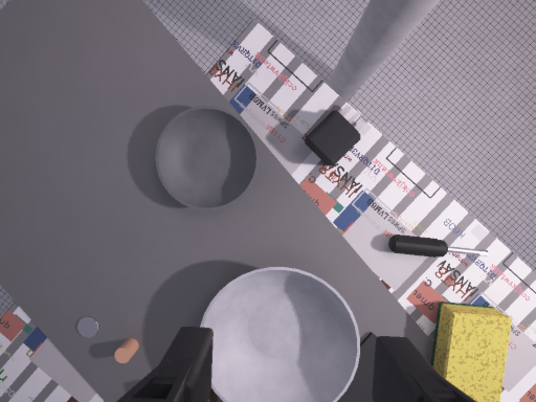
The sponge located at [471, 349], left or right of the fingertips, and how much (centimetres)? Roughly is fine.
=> Should be 20 centimetres right.
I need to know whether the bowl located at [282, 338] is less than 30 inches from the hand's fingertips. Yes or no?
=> Yes.
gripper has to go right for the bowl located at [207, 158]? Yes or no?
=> No.
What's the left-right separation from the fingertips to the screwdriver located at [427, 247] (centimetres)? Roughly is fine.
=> 16 centimetres right, more or less.
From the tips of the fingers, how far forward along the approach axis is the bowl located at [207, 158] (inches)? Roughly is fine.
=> Estimated 12 inches.
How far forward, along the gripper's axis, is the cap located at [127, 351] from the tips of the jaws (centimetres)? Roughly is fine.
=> Estimated 28 centimetres.
